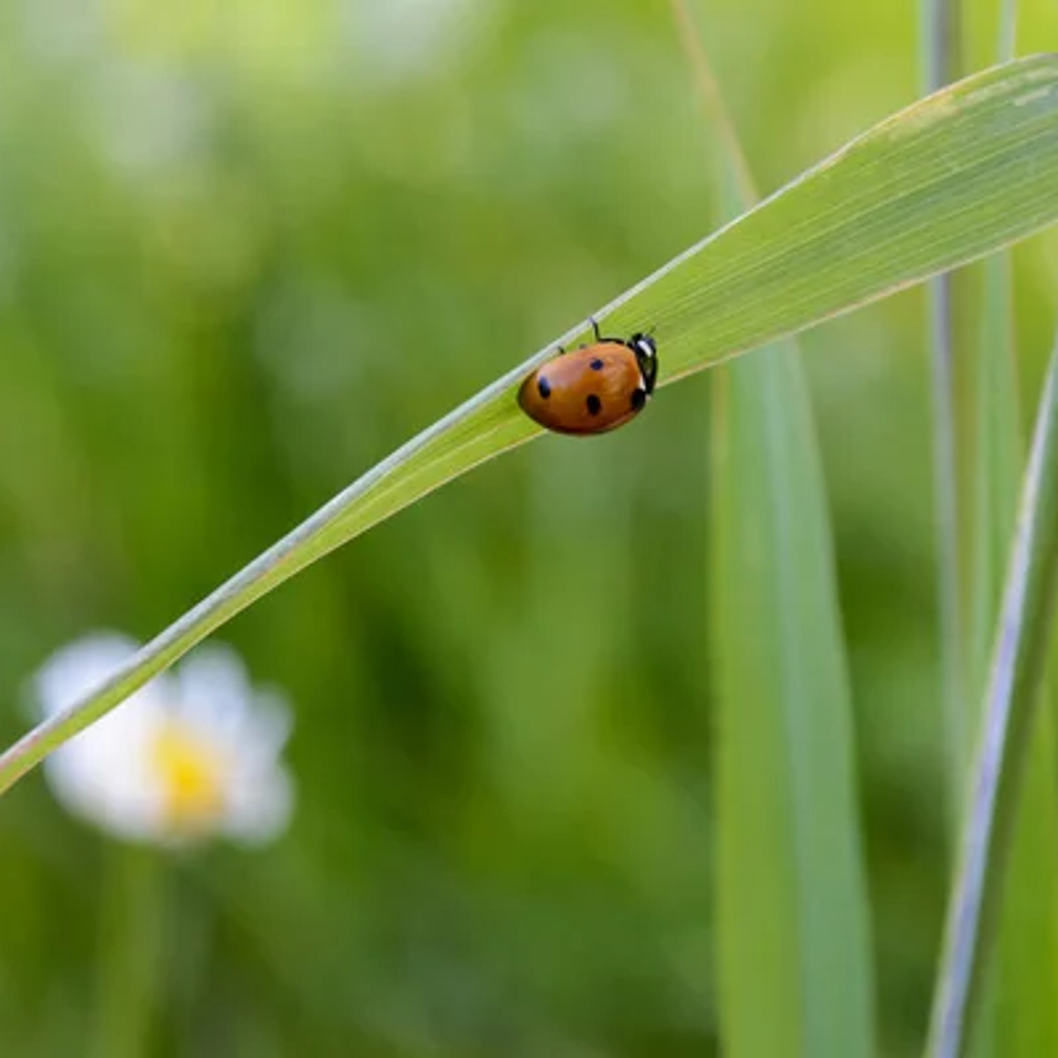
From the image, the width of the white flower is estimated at 1.0 in.
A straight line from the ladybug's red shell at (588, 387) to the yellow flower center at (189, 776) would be 4.4 in long.
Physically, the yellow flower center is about 0.4 in in length.
